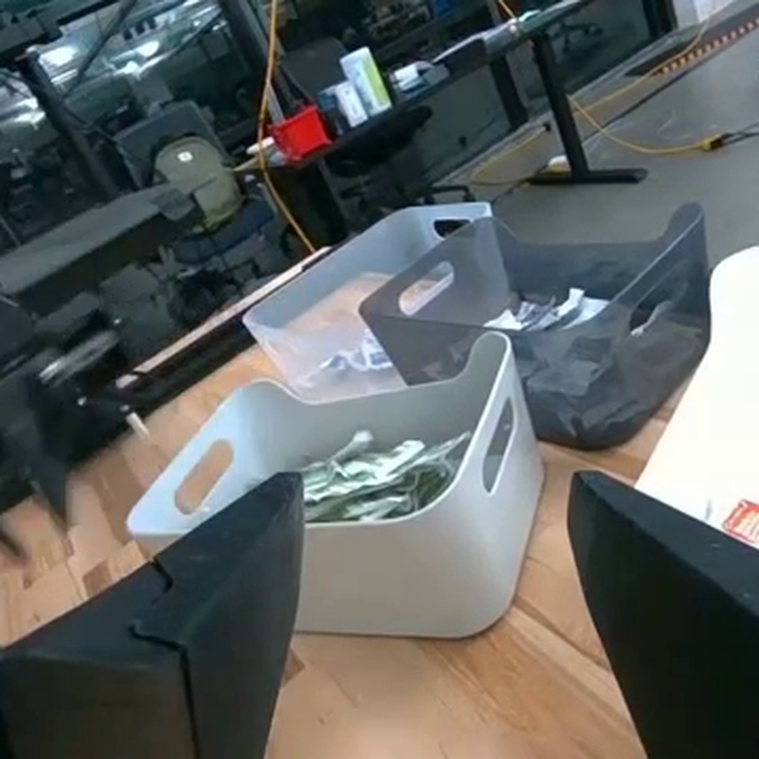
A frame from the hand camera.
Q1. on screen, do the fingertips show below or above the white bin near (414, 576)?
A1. Above.

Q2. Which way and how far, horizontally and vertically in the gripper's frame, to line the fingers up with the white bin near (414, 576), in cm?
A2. 0.3 centimeters right / 12.4 centimeters down.

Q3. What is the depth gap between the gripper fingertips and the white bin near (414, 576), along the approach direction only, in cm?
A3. 14.7 centimeters.

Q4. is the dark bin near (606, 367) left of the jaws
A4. No.

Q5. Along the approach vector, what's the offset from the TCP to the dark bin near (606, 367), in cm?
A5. 25.9 centimeters.

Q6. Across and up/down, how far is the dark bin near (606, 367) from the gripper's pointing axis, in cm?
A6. 11.3 centimeters right / 7.0 centimeters down.

